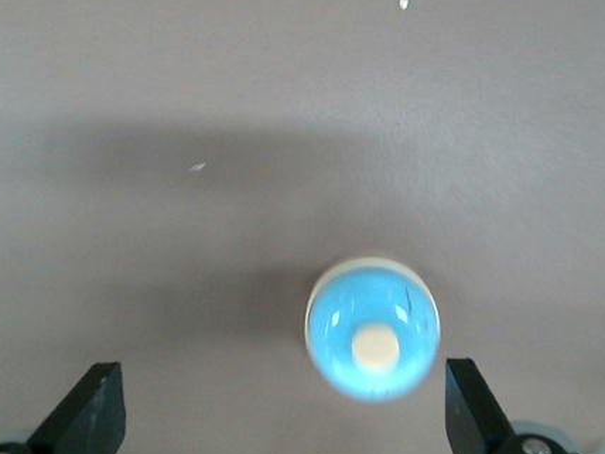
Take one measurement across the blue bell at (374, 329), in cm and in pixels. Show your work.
Real size ≈ 5.9 cm
Edge pixels: (306, 329), (438, 329)
Size in pixels = 438 − 306 = 132 px
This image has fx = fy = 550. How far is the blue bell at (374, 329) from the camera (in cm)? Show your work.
Distance = focal length × real size / size in pixels = 550 × 5.9 / 132 = 24.6 cm
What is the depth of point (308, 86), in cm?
26.6
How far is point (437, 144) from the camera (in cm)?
26.4
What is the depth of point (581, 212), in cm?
26.2
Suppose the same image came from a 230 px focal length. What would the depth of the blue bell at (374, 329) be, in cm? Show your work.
Distance = focal length × real size / size in pixels = 230 × 5.9 / 132 = 10.3 cm
